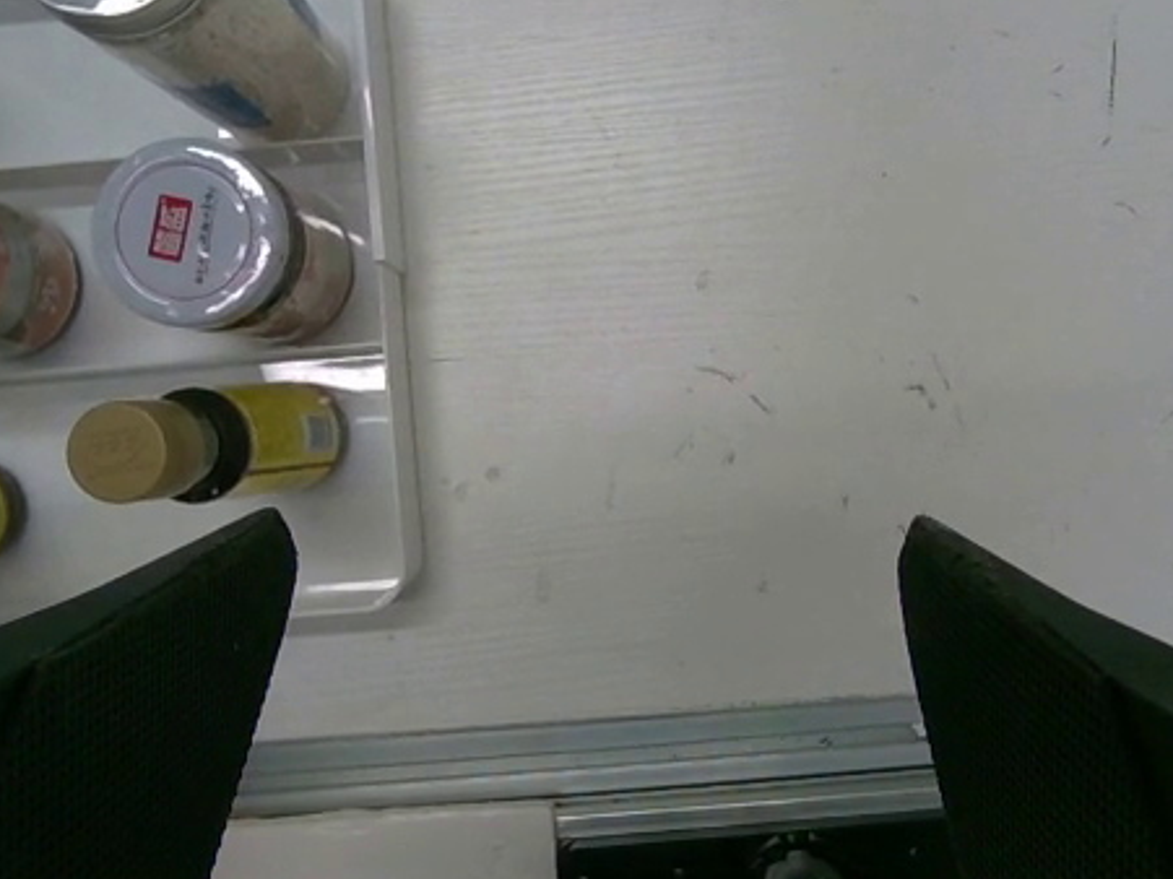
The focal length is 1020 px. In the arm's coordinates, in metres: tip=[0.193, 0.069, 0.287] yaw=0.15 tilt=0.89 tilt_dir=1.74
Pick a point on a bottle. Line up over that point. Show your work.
Bottle: at (250, 438)
Spot straight below the gripper: (632, 468)
Error right in the image ≈ -0.120 m
Error up in the image ≈ 0.012 m
Image right, in the arm's axes = (cos(yaw), sin(yaw)) = (cos(0.15), sin(0.15)) = (0.989, 0.149)
Image up, in the arm's axes = (-sin(yaw), cos(yaw)) = (-0.149, 0.989)
Move = error right * image right + error up * image up = -0.120 * (0.989, 0.149) + 0.012 * (-0.149, 0.989) = (-0.120, -0.006) m
Goal = tip + move = (0.193, 0.069) + (-0.120, -0.006) = (0.073, 0.063) m
Distance to move = sqrt((-0.120)^2 + (-0.006)^2) = 0.120 m
Lined up to begin with (within 0.02 m)? 0.120 >= 0.02, so no
